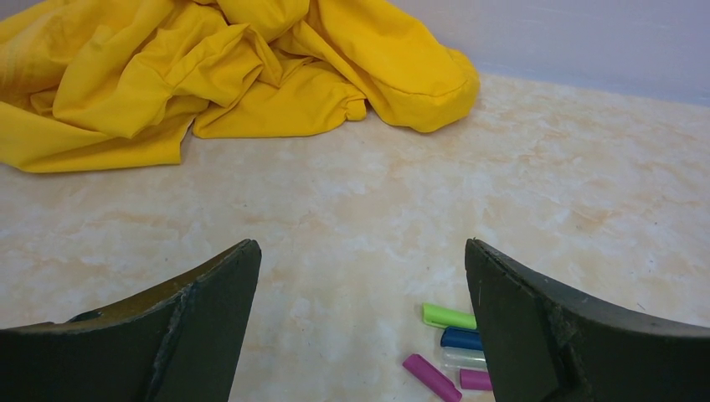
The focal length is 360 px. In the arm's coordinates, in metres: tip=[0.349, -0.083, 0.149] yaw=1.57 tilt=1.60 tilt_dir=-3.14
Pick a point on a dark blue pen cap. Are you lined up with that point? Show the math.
Dark blue pen cap: pixel (462, 338)
Where the gripper would land if lowered vertically: (339, 359)
Offset right in the image ≈ 0.086 m
Offset up in the image ≈ 0.013 m
Image right, in the arm's axes = (cos(yaw), sin(yaw)) = (cos(1.57), sin(1.57)) = (0.001, 1.000)
Image up, in the arm's axes = (-sin(yaw), cos(yaw)) = (-1.000, 0.001)
Move = offset right × image right + offset up × image up = 0.086 × (0.001, 1.000) + 0.013 × (-1.000, 0.001) = (-0.013, 0.086) m
Goal = tip + move = (0.349, -0.083) + (-0.013, 0.086) = (0.336, 0.003) m
Distance to move = √((-0.013)² + 0.086²) = 0.087 m
Lined up (within 0.02 m)? 0.087 ≥ 0.02, so no
